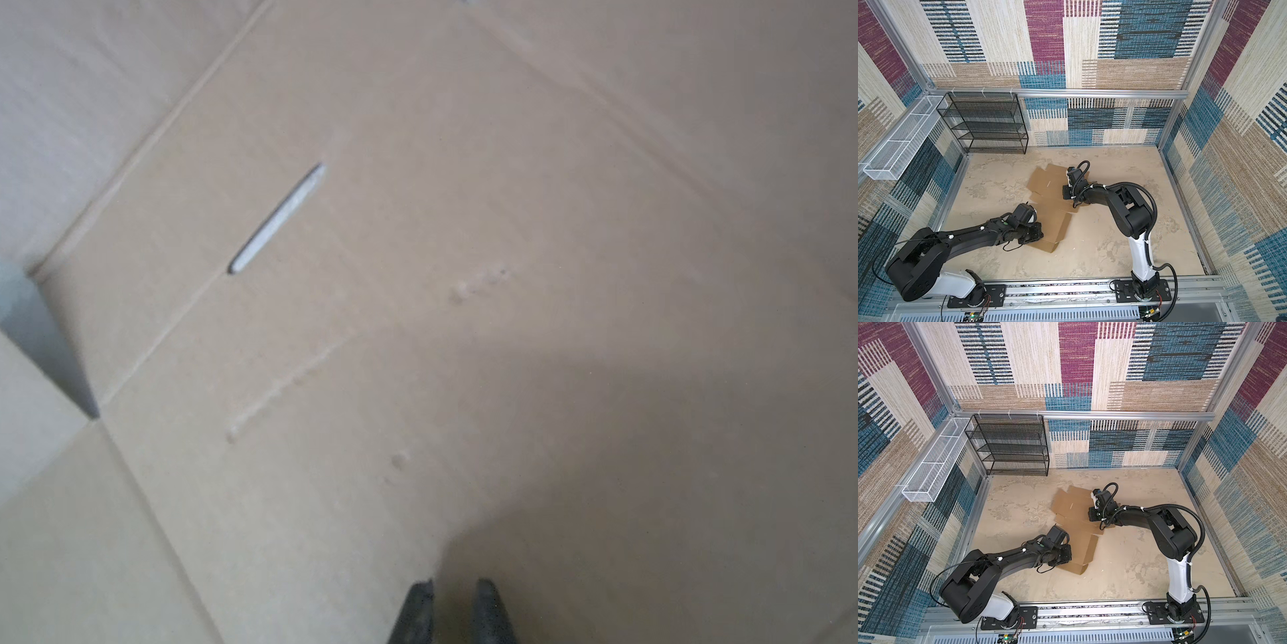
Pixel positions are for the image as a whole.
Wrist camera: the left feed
1. Work out how much the end effector should move sideways and vertically to point at the slit at x=279, y=218.
[a] 4.7 cm to the left, 6.3 cm up
[b] 4.7 cm to the left, 6.3 cm down
[c] 4.7 cm to the right, 6.3 cm down
[d] 4.7 cm to the right, 6.3 cm up
a
2. How far past the fingertips, in the pointing direction, is the slit at x=279, y=218?
[a] 7.0 cm
[b] 14.8 cm
a
